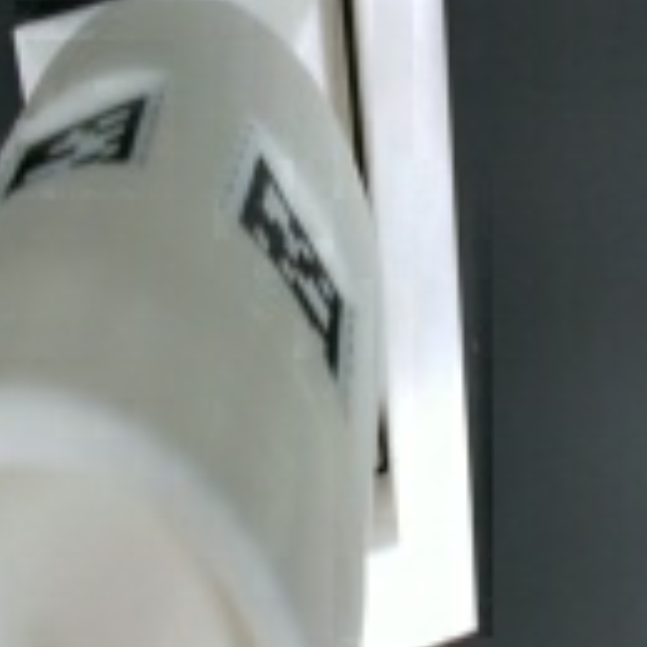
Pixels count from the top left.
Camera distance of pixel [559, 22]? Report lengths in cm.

22.2 cm

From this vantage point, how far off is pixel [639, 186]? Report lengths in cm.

22.9 cm

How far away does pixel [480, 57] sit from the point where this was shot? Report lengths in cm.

22.2 cm

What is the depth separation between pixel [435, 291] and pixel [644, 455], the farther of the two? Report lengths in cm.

4.2 cm

